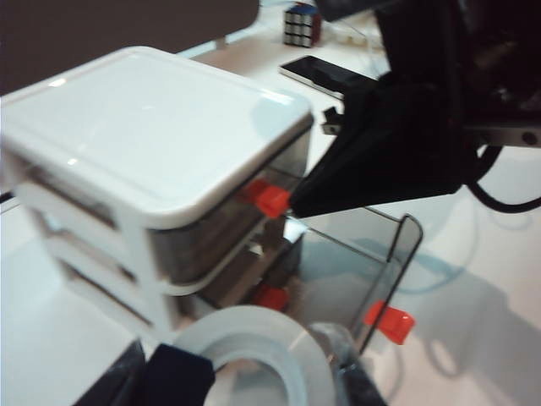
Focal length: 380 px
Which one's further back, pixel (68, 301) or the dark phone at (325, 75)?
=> dark phone at (325, 75)
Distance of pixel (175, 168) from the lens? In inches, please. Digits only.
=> 7.4
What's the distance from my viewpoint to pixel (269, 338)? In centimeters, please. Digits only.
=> 10.8
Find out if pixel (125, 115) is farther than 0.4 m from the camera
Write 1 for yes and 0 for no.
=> 0
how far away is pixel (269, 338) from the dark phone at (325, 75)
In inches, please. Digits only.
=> 22.2
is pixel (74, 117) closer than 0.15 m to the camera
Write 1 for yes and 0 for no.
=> 0
